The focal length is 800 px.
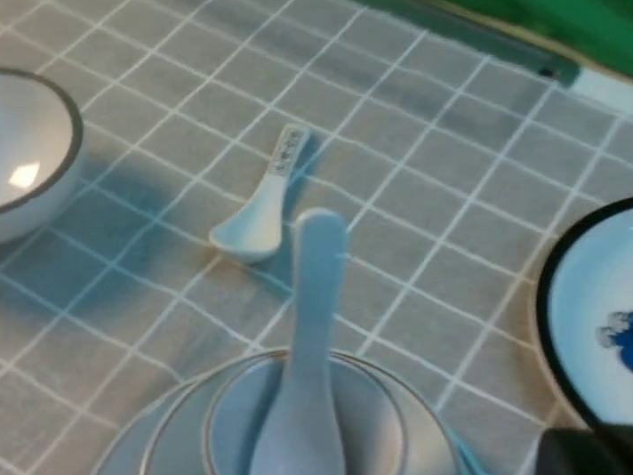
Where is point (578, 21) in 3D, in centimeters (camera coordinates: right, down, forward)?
(17.2, -14.2, 54.5)

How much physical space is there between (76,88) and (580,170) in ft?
1.05

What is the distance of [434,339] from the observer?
0.42 m

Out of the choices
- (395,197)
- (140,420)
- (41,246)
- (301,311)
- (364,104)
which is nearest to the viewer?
(301,311)

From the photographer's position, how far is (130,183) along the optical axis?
1.558 feet

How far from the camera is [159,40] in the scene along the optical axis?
1.829 ft

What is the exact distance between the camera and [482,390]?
0.40m

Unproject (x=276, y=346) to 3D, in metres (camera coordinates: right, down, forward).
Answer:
(-0.021, 0.056, 0.411)

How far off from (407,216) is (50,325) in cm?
20.7

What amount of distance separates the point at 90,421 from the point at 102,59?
0.27m

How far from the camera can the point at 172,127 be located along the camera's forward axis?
506 mm

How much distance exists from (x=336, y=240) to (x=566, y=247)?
0.663 feet

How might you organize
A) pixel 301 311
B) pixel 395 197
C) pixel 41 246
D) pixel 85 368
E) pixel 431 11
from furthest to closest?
pixel 431 11, pixel 395 197, pixel 41 246, pixel 85 368, pixel 301 311

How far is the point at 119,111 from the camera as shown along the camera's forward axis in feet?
1.68

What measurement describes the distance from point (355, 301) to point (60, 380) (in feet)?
0.51

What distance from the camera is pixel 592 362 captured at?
40.6 cm

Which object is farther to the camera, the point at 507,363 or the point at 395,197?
the point at 395,197

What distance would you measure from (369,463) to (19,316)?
21.7 centimetres

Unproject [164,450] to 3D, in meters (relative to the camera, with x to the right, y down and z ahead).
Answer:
(-0.062, 0.087, 0.324)

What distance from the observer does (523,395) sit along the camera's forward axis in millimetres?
399

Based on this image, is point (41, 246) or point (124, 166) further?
point (124, 166)

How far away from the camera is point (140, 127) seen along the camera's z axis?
0.51 metres
